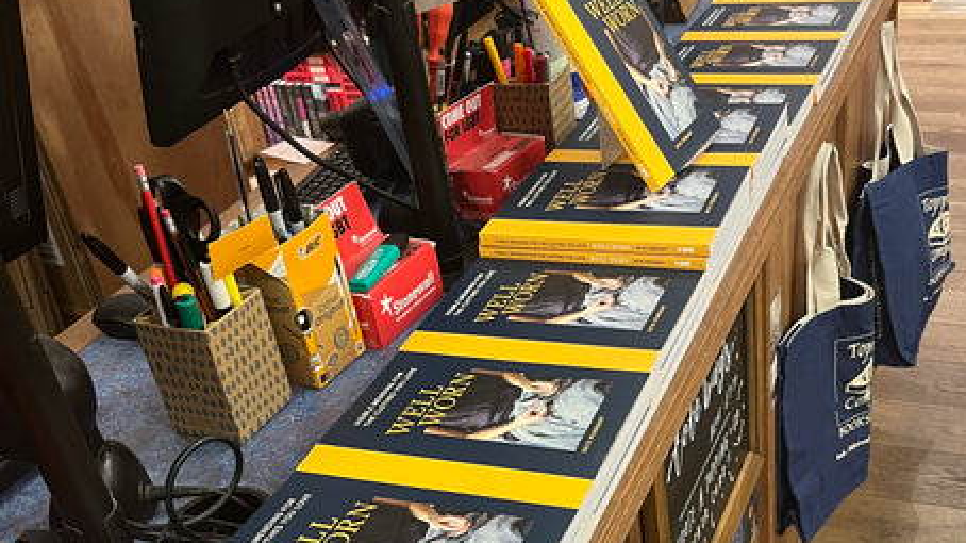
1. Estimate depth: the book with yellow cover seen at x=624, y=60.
150.0 cm
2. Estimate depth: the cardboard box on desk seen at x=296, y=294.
130.0 cm
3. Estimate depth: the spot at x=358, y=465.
118.2 cm
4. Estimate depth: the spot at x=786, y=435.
188.9 cm
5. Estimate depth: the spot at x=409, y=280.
140.1 cm
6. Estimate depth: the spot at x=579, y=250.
143.0 cm
